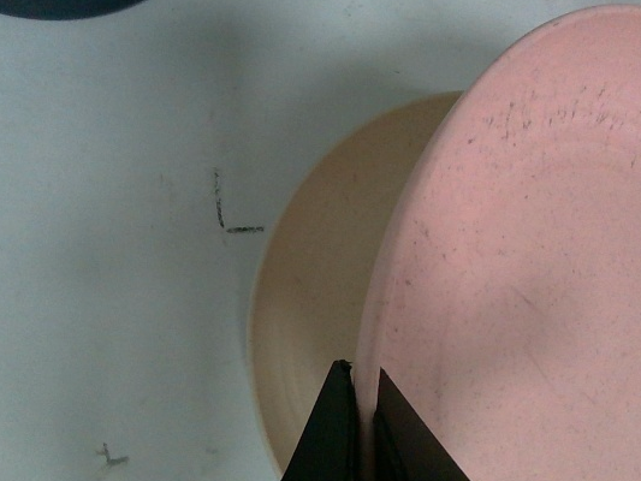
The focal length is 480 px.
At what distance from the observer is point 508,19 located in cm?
26.8

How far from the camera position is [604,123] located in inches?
6.56

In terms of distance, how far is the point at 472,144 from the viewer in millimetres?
136

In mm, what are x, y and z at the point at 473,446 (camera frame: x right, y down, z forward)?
(41, 55, 126)

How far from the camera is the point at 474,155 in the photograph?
137 mm

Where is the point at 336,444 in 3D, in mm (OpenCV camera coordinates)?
(2, 32, 74)

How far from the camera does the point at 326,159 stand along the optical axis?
196 mm

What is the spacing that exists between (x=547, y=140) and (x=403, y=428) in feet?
0.375

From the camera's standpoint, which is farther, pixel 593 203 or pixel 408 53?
pixel 408 53

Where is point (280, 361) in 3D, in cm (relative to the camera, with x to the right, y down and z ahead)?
(-1.5, 4.5, 17.6)

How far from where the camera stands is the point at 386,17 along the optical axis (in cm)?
24.7

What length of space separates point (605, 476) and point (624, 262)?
0.068m

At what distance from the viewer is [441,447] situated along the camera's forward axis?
7.4 centimetres

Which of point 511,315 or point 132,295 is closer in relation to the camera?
point 511,315

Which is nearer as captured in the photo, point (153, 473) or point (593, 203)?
point (593, 203)

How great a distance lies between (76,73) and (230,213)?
90 mm

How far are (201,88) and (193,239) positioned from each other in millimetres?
70

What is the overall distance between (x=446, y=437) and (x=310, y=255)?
89 millimetres

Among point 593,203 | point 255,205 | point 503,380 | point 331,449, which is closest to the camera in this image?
point 331,449

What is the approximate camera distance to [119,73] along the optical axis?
0.211m

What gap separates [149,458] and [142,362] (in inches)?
1.49

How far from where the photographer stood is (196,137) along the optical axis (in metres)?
0.213

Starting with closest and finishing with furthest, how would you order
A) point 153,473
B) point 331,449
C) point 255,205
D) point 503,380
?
point 331,449 → point 503,380 → point 153,473 → point 255,205
